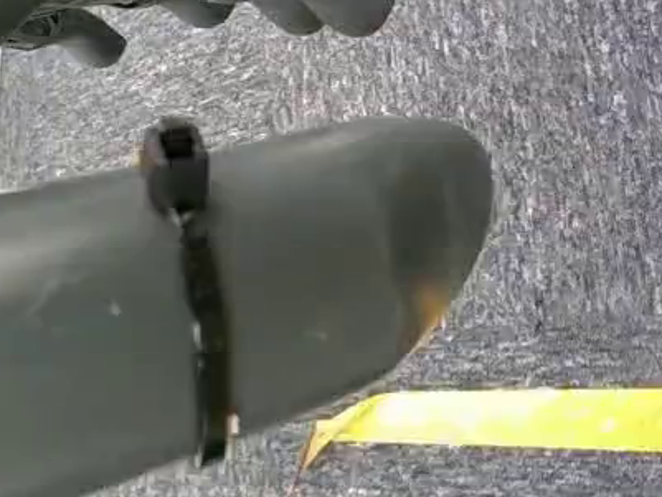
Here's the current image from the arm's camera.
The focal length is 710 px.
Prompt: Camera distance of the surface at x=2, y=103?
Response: ~40.4 in

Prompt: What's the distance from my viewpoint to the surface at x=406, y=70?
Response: ~25.8 in

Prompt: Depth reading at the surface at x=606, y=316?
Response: ~21.5 in

